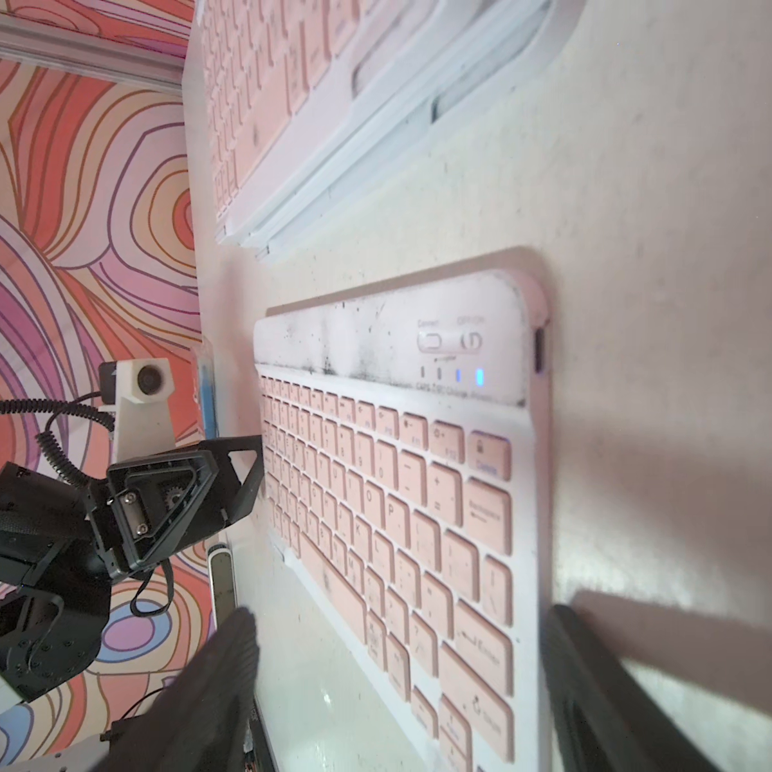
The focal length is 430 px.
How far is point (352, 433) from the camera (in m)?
0.182
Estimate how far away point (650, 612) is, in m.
0.080
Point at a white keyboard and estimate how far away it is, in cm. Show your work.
Pixel: (406, 390)
Edge pixels: (400, 290), (408, 737)
Apparent size = √((408 − 400)² + (737 − 290)²) = 447 px
Real size ≈ 15.3 cm
Distance from the camera = focal length × real size ÷ apparent size = 430 × 15.3 ÷ 447 = 14.7 cm
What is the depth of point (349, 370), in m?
0.179
